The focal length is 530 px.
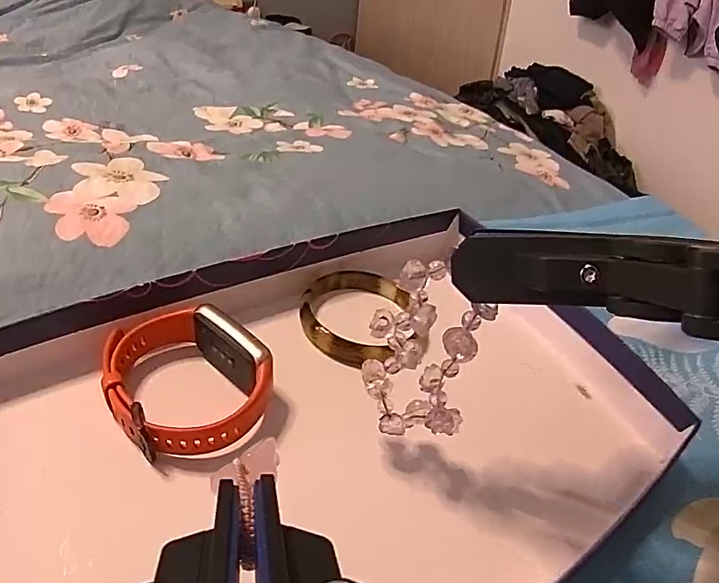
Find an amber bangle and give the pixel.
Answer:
(352, 325)

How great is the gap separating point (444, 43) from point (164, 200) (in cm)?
198.2

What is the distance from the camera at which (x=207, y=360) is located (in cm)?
22.3

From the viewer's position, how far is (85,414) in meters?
0.187

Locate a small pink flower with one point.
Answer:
(264, 462)

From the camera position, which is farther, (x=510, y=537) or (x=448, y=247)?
(x=448, y=247)

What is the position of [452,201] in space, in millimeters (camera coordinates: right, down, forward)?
(107, -103, 592)

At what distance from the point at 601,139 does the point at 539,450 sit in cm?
162.4

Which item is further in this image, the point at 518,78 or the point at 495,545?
the point at 518,78

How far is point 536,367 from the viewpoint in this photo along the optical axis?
26.4 cm

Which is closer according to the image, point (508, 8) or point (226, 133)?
point (226, 133)

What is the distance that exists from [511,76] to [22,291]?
1.706 meters

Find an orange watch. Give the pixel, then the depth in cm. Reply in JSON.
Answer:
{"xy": [189, 394], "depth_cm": 20.7}

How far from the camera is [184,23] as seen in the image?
1.280 meters

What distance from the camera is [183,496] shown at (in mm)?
169

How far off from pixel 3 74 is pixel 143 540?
40.99 inches

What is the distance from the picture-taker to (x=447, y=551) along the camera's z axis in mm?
174

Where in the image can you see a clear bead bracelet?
[416,368]

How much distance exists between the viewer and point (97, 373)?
0.205 m

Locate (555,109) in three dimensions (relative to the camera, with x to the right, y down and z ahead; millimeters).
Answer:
(652, -590, 1554)

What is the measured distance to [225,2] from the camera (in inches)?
80.24
